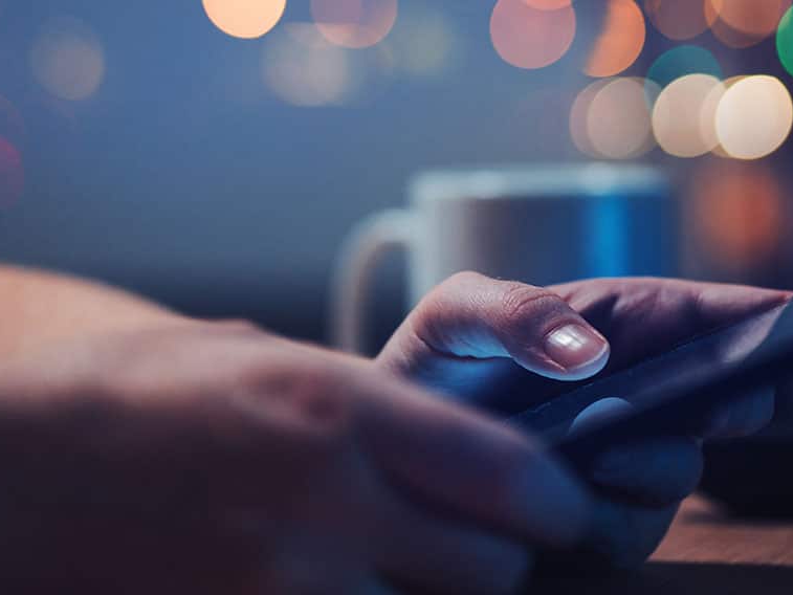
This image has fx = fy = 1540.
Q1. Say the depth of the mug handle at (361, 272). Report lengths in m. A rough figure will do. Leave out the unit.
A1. 0.55

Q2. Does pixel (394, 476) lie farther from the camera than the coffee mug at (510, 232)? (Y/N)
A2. N.

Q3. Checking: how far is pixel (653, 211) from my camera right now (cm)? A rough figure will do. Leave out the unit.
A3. 49

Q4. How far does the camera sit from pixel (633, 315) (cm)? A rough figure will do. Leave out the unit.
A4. 37

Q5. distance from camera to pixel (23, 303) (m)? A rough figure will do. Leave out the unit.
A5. 0.34

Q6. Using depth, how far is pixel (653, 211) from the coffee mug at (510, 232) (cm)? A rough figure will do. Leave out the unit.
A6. 5

